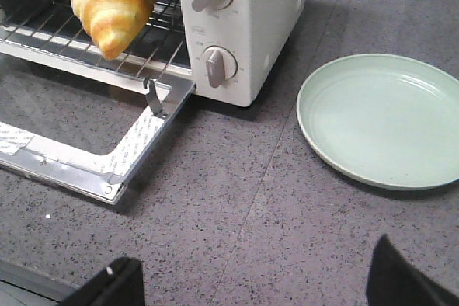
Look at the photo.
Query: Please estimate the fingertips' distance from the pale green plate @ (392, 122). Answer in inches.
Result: approx. 13.8 inches
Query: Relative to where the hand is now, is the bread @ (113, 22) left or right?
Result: left
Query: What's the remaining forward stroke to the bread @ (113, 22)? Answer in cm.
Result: approx. 30.1 centimetres
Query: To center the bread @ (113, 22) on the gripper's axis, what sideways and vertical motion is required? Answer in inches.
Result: left 5.1 inches, up 3.2 inches
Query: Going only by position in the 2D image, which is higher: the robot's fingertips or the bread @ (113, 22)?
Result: the bread @ (113, 22)
